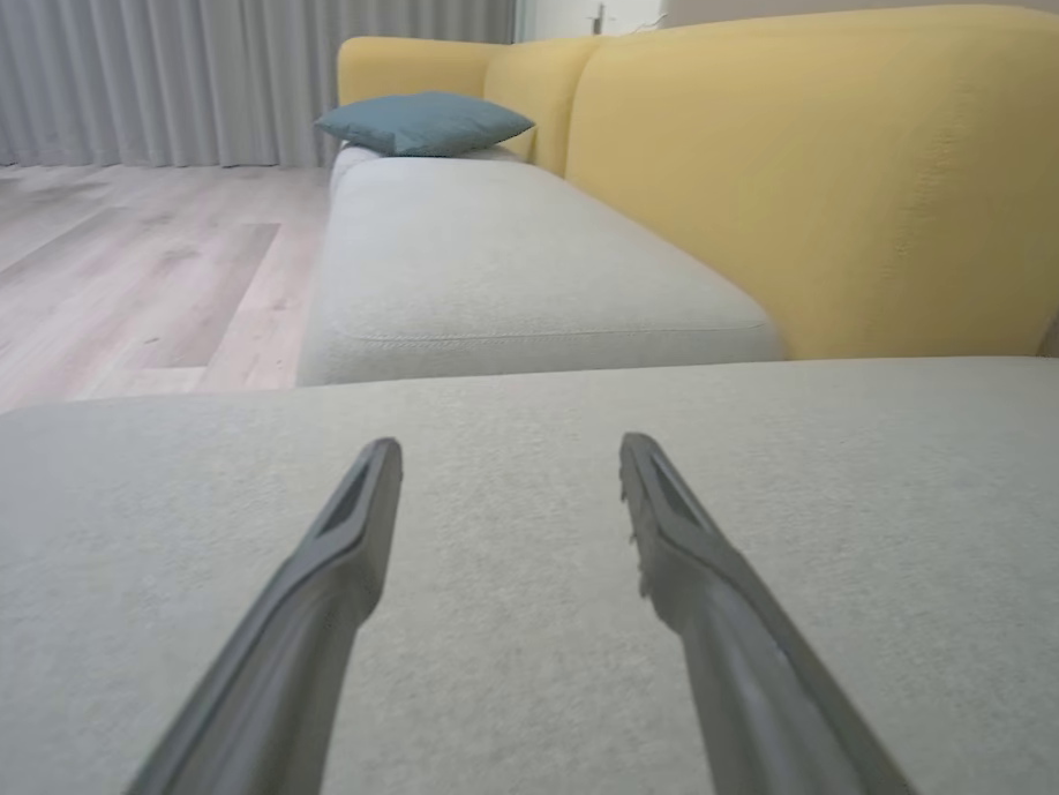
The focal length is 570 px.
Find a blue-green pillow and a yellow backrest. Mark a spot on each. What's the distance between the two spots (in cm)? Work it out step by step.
Blue-green pillow: pixel (433, 124), depth ≈ 153.2 cm
Yellow backrest: pixel (873, 156), depth ≈ 58.7 cm
Offset in the image plane ≈ 77.8 cm
Depth offset = 153.2 - 58.7 = 94.5 cm
Straight-line distance = √(offset in the image plane² + depth offset²) = √(77.8² + 94.5²) = 122.4 cm
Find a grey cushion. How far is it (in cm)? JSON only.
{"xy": [7, 606], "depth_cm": 22.3}
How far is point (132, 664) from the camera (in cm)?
20.3
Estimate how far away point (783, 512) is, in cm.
28.3
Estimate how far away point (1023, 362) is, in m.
0.541
